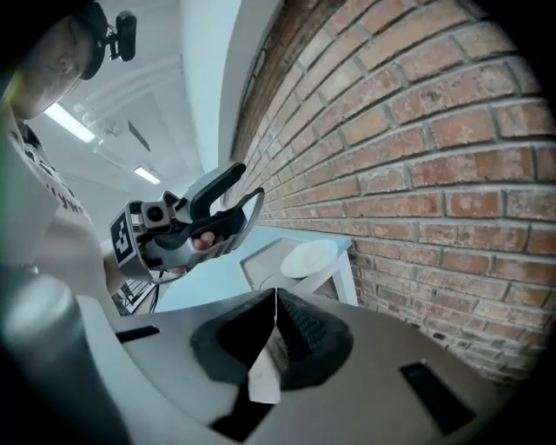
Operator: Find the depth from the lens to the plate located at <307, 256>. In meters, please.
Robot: 0.351 m
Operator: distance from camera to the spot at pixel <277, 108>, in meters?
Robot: 0.377 m
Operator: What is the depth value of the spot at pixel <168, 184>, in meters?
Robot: 3.522 m
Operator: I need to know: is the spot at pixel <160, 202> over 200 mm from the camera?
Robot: nope
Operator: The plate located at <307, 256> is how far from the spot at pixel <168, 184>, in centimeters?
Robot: 505.0 cm
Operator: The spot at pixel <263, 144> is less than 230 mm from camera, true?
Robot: nope
